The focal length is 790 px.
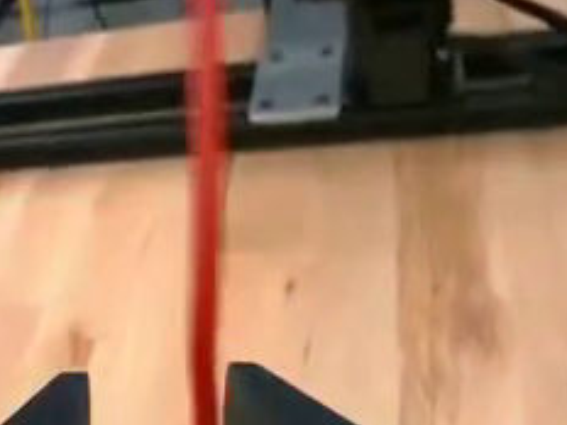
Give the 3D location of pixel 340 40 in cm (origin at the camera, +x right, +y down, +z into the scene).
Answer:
(3.1, -10.5, 51.3)

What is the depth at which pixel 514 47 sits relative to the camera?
48.1 cm

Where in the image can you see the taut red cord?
(204, 186)

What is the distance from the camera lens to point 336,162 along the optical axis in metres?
0.463

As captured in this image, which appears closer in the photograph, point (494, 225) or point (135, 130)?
point (494, 225)

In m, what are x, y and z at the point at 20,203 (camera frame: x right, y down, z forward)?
(-0.162, -0.006, 0.472)

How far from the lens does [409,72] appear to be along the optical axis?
451 mm

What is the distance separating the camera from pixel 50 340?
38.0 centimetres

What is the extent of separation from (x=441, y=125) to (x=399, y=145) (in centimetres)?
2.3

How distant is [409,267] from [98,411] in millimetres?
160

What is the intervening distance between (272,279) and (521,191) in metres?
0.129

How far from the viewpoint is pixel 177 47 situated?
0.594 m

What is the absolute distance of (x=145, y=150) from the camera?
0.487 metres

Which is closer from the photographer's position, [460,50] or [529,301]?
[529,301]

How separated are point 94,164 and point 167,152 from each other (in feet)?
0.162

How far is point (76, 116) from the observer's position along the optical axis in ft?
1.748

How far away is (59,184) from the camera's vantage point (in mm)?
484

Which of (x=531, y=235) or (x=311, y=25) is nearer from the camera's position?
(x=531, y=235)
